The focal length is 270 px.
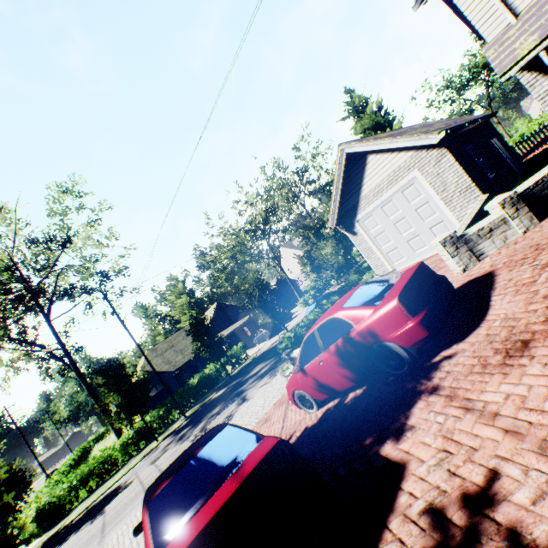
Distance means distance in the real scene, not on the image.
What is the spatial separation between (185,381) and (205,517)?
1380 inches

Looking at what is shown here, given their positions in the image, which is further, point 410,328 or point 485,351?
point 410,328

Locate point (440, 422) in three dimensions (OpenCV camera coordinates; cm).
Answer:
(193, 172, 318)

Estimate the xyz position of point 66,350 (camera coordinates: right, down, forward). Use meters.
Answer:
(-17.62, 6.50, 23.25)

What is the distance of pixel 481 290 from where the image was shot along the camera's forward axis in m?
4.89

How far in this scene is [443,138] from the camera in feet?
31.3

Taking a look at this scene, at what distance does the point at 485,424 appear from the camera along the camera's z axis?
271 centimetres

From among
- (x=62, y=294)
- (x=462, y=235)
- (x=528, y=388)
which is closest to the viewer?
(x=528, y=388)

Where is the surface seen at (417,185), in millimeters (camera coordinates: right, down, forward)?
(5578, -3447, 10656)

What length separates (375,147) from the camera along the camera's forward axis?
10531 millimetres

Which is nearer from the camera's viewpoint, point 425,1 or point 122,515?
point 425,1

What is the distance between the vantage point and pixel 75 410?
7475 centimetres

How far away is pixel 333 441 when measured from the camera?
462cm

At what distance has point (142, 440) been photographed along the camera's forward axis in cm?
2139

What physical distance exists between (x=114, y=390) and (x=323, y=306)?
15648 mm

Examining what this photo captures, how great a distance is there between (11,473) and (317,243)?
23.7 meters

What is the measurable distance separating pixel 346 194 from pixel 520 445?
11.7 m

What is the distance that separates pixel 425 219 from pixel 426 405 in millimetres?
9296

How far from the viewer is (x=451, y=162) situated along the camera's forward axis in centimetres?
959

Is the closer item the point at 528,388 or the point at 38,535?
the point at 528,388

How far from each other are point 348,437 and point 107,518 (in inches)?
572

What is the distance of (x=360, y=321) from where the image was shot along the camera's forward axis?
192 inches

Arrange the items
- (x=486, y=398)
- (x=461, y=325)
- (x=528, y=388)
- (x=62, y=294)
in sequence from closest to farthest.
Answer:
(x=528, y=388) → (x=486, y=398) → (x=461, y=325) → (x=62, y=294)
